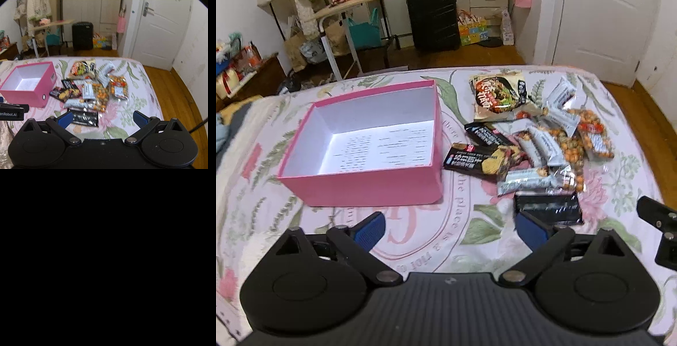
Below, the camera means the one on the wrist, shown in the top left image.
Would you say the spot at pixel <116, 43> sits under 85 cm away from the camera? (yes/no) no
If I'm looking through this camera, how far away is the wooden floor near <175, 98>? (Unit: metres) 1.064
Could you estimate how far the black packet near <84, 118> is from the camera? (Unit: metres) 0.333
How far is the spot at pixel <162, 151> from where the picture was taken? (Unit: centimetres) 4.0
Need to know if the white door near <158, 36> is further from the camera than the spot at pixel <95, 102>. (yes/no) yes
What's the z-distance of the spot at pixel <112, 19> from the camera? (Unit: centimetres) 144.9
